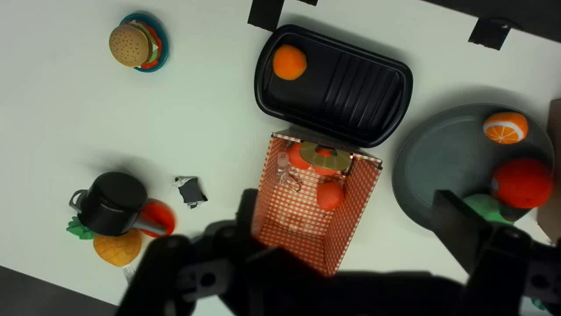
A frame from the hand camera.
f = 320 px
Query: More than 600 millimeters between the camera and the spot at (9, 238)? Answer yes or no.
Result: yes
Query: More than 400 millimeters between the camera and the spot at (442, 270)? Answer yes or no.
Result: yes
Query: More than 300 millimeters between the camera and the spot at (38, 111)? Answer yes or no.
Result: yes
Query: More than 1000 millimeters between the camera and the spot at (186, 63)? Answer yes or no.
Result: no
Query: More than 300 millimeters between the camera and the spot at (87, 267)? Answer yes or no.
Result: yes
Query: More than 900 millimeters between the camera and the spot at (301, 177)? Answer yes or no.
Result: no
